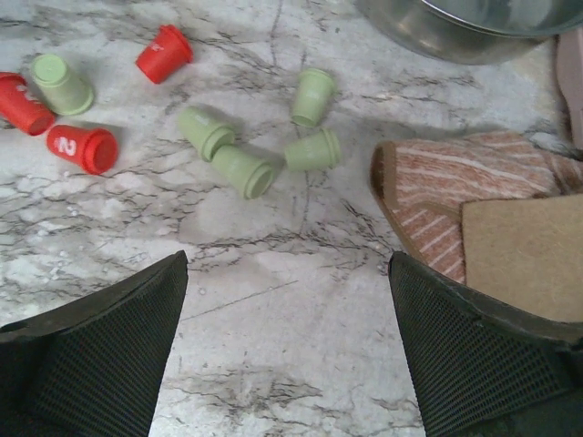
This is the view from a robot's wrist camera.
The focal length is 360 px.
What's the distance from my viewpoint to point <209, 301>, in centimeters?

27.7 centimetres

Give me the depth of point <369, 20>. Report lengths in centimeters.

36.7 centimetres

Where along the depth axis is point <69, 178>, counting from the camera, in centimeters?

28.5 centimetres

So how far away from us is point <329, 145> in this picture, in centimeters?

28.7 centimetres

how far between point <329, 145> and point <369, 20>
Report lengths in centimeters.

17.4 centimetres

